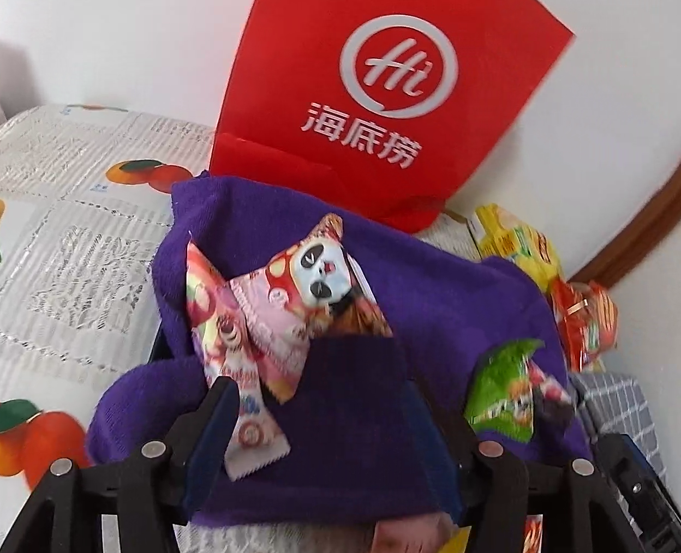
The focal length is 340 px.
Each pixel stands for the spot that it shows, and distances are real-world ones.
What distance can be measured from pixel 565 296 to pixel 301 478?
38.4cm

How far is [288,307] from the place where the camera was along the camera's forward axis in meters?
0.170

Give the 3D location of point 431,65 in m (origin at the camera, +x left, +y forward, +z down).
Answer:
(-0.066, 0.199, -0.151)

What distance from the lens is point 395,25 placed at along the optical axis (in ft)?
0.580

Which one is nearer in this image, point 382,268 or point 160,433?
point 160,433

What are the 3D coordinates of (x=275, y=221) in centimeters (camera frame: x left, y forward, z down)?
(4.7, 24.1, -4.1)

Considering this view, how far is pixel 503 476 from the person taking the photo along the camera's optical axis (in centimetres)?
6.2

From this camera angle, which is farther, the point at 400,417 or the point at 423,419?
the point at 400,417

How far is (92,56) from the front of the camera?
23.5 cm

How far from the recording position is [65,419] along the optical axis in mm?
112

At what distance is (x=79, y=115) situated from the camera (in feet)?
0.848

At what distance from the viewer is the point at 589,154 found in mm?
370

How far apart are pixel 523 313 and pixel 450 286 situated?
3.55 inches

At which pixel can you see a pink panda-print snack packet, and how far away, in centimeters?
(273, 323), 17.0 centimeters

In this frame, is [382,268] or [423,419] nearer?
[423,419]

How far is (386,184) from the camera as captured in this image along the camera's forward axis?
284 millimetres

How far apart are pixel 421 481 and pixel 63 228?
29.6cm

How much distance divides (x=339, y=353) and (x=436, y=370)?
80 millimetres

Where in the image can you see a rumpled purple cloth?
[355,437]
